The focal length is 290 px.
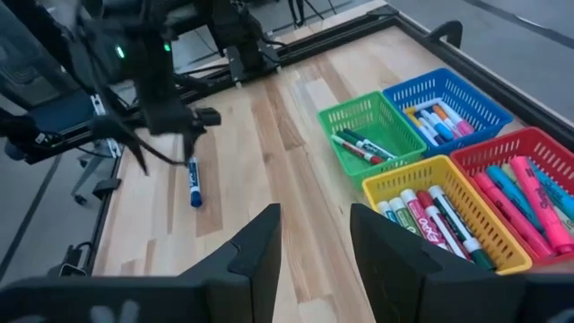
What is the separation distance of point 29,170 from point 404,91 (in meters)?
2.996

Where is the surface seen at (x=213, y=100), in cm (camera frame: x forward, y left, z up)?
(71.1, 18.3, 15.2)

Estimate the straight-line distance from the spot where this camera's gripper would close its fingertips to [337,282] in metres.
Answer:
0.279

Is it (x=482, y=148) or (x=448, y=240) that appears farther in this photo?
(x=482, y=148)

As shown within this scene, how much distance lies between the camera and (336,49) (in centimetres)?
71.0

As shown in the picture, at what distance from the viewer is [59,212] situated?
1.924 m

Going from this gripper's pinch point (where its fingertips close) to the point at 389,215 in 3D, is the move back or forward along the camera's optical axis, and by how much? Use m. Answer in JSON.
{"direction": "forward", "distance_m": 0.264}

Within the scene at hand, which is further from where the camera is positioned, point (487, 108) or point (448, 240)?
point (487, 108)

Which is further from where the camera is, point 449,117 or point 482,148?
point 449,117

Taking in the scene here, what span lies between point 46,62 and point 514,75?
2.822 metres

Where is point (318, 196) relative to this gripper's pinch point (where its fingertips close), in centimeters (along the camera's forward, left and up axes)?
(33.4, -3.6, -3.3)

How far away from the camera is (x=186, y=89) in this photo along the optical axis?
2.415 feet

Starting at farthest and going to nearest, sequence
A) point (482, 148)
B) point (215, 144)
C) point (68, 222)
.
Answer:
point (68, 222)
point (215, 144)
point (482, 148)

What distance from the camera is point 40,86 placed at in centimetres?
181.3

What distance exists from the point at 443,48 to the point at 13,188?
118.67 inches

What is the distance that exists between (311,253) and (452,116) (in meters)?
0.306

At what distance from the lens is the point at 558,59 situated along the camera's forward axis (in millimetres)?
1678

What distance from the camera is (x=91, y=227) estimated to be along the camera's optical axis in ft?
1.759

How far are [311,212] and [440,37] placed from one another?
18.34 inches

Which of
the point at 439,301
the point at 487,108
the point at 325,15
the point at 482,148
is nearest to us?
the point at 439,301

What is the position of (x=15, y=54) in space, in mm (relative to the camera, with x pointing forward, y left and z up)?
(1738, 1636, 655)

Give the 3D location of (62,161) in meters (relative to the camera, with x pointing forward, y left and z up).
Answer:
(2.334, 1.825, 0.017)

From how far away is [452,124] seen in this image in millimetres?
445

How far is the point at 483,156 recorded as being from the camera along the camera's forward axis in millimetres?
371

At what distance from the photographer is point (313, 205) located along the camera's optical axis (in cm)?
43.5

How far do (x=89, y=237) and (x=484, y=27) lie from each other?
2.601m

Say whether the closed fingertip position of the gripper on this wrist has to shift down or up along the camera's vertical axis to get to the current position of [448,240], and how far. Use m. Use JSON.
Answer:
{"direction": "down", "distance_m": 0.070}
